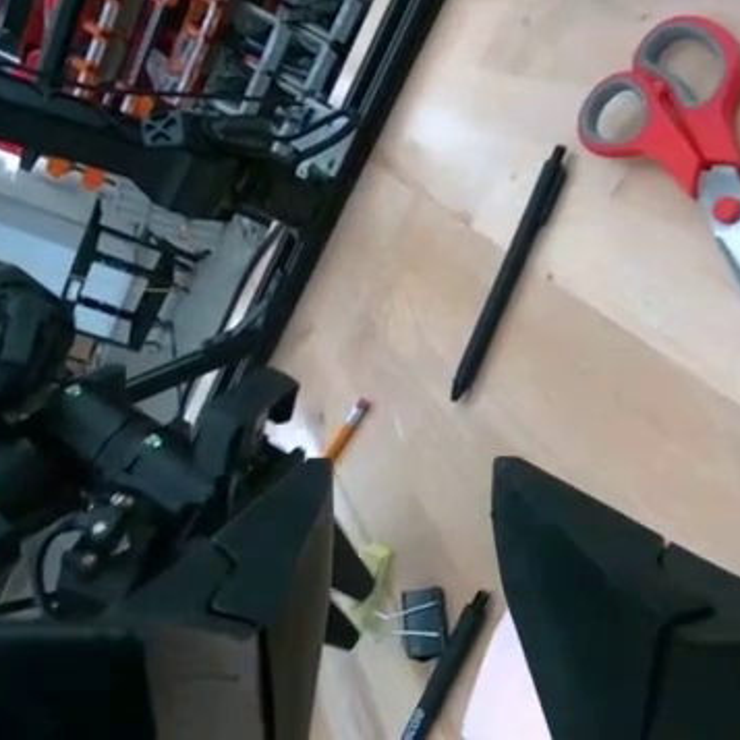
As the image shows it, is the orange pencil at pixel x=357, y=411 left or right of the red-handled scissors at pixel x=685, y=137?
left
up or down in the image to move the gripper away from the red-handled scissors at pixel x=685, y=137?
down
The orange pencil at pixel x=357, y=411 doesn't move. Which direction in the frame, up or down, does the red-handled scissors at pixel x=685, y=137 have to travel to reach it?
down
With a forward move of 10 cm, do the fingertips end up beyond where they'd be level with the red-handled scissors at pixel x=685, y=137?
no
